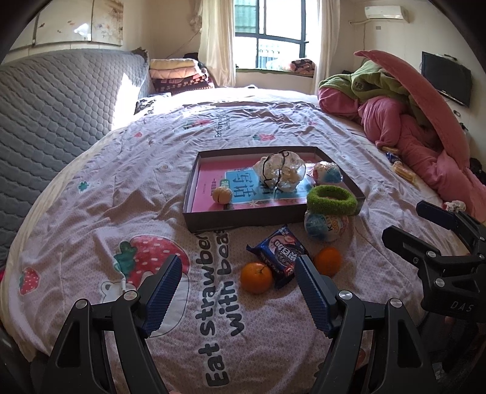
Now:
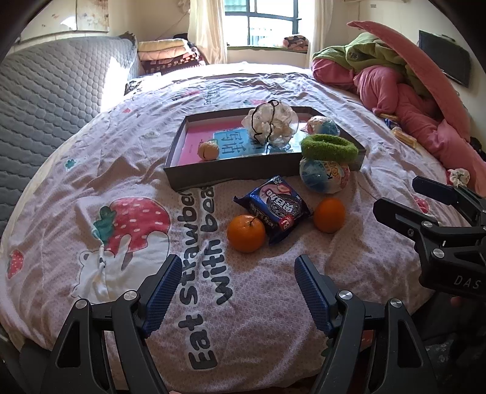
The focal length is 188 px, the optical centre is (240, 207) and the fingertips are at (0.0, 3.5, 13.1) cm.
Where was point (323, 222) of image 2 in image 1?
[322, 268]
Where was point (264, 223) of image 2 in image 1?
[271, 269]
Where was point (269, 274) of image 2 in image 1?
[274, 312]
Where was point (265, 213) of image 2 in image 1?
[272, 262]
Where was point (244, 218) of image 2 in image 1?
[255, 265]
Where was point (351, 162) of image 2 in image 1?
[350, 213]
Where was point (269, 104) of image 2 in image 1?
[280, 154]
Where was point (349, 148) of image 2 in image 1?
[349, 203]
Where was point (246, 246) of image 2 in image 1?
[256, 288]
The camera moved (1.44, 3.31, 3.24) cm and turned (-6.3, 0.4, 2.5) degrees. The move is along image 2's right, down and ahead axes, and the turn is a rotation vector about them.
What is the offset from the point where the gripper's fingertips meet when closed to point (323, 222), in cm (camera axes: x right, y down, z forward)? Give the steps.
Match in image 1: (322, 268)
Lens distortion: too large to triangulate
Depth by eye ≈ 18.4 cm
Right of the camera ≈ 8.8 cm
Down from the camera ≈ 1.5 cm
From the fingertips = (right, down, depth) - fingertips = (8.8, 1.5, 18.4) - (0.0, 3.5, 13.1) = (8.8, -2.0, 5.3) cm
Is that point where the fingertips would close? no
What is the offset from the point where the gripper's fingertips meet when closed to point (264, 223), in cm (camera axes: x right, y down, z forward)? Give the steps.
Match in image 1: (271, 269)
Lens distortion: too large to triangulate
Depth by eye ≈ 19.0 cm
Right of the camera = (x - centre x) · depth / focal length = (264 - 240) · 19.0 / 188 = 2.4 cm
Down from the camera = (y - centre y) · depth / focal length = (223 - 207) · 19.0 / 188 = 1.6 cm
From the fingertips = (right, down, depth) - fingertips = (2.4, 1.6, 19.0) - (0.0, 3.5, 13.1) = (2.4, -1.9, 5.9) cm
Is that point where the fingertips would close? no
